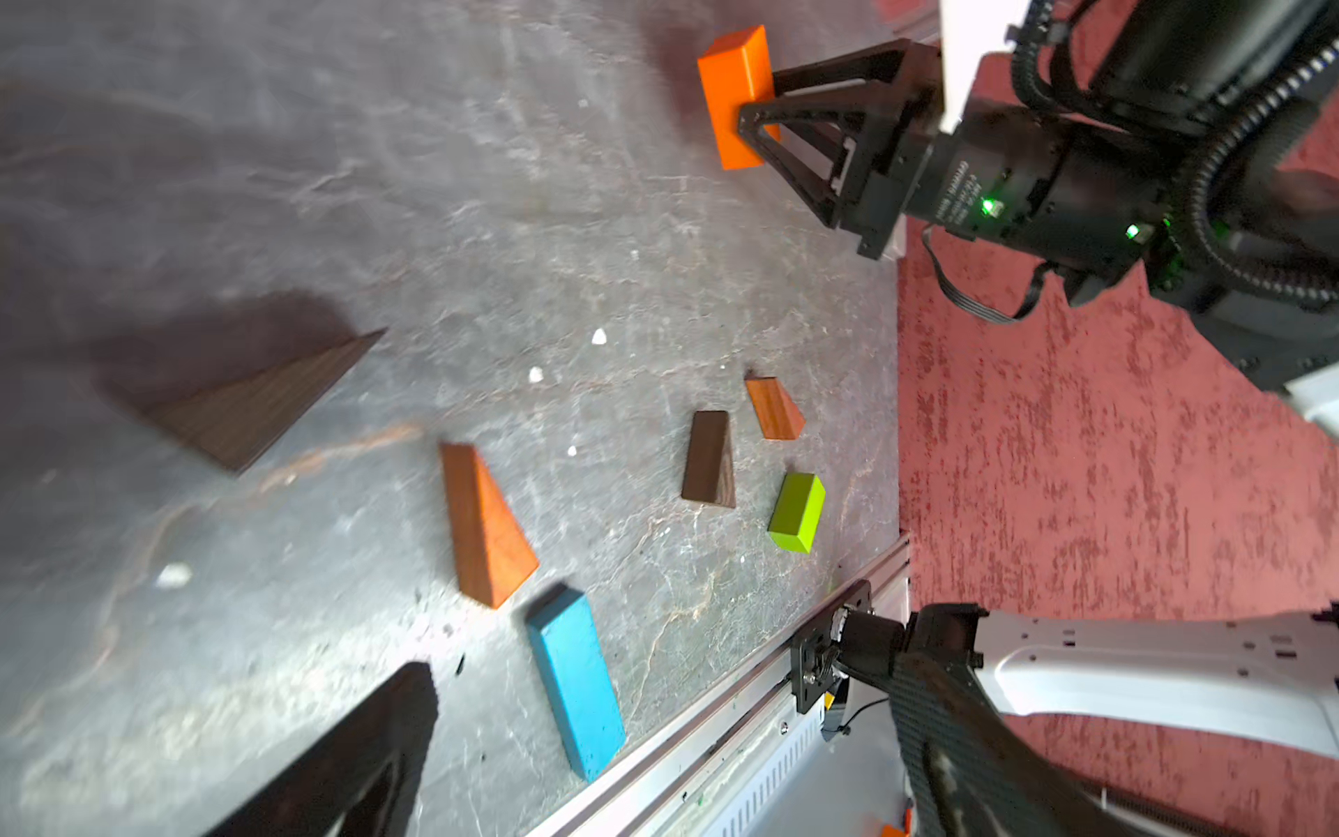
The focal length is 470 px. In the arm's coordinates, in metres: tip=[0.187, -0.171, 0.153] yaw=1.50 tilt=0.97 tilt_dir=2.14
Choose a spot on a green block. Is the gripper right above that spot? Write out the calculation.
Green block: pixel (797, 513)
Spot straight below the gripper: (392, 562)
Gap right in the image ≈ 0.318 m
Gap up in the image ≈ -0.018 m (measured parallel to the ground, though from here the point appears above the landing spot)
Image right, in the arm's axes = (cos(yaw), sin(yaw)) = (cos(1.50), sin(1.50)) = (0.071, 0.997)
Image up, in the arm's axes = (-sin(yaw), cos(yaw)) = (-0.997, 0.071)
Move = gap right × image right + gap up × image up = 0.318 × (0.071, 0.997) + (-0.018) × (-0.997, 0.071) = (0.041, 0.316) m
New position = tip + move = (0.187, -0.171) + (0.041, 0.316) = (0.228, 0.145) m
Length of the move = √(0.041² + 0.316²) = 0.319 m
Lined up (within 0.02 m)? 0.319 ≥ 0.02, so no
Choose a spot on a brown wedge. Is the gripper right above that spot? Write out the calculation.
Brown wedge: pixel (485, 529)
Spot straight below the gripper: (392, 562)
Gap right in the image ≈ 0.023 m
Gap up in the image ≈ 0.013 m
Image right, in the arm's axes = (cos(yaw), sin(yaw)) = (cos(1.50), sin(1.50)) = (0.071, 0.997)
Image up, in the arm's axes = (-sin(yaw), cos(yaw)) = (-0.997, 0.071)
Move = gap right × image right + gap up × image up = 0.023 × (0.071, 0.997) + 0.013 × (-0.997, 0.071) = (-0.011, 0.024) m
New position = tip + move = (0.187, -0.171) + (-0.011, 0.024) = (0.176, -0.147) m
Length of the move = √((-0.011)² + 0.024²) = 0.026 m
Lined up (within 0.02 m)? 0.026 ≥ 0.02, so no
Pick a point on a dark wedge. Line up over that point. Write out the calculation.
Dark wedge: pixel (254, 406)
Spot straight below the gripper: (392, 562)
Gap right in the image ≈ -0.048 m
Gap up in the image ≈ 0.055 m
Image right, in the arm's axes = (cos(yaw), sin(yaw)) = (cos(1.50), sin(1.50)) = (0.071, 0.997)
Image up, in the arm's axes = (-sin(yaw), cos(yaw)) = (-0.997, 0.071)
Move = gap right × image right + gap up × image up = -0.048 × (0.071, 0.997) + 0.055 × (-0.997, 0.071) = (-0.058, -0.044) m
New position = tip + move = (0.187, -0.171) + (-0.058, -0.044) = (0.129, -0.215) m
Length of the move = √((-0.058)² + (-0.044)²) = 0.073 m
Lined up before moving (within 0.02 m)? 0.073 ≥ 0.02, so no
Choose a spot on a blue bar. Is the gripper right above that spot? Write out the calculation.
Blue bar: pixel (577, 681)
Spot straight below the gripper: (392, 562)
Gap right in the image ≈ 0.083 m
Gap up in the image ≈ -0.069 m
Image right, in the arm's axes = (cos(yaw), sin(yaw)) = (cos(1.50), sin(1.50)) = (0.071, 0.997)
Image up, in the arm's axes = (-sin(yaw), cos(yaw)) = (-0.997, 0.071)
Move = gap right × image right + gap up × image up = 0.083 × (0.071, 0.997) + (-0.069) × (-0.997, 0.071) = (0.075, 0.078) m
New position = tip + move = (0.187, -0.171) + (0.075, 0.078) = (0.262, -0.093) m
Length of the move = √(0.075² + 0.078²) = 0.108 m
Lined up (within 0.02 m)? 0.108 ≥ 0.02, so no
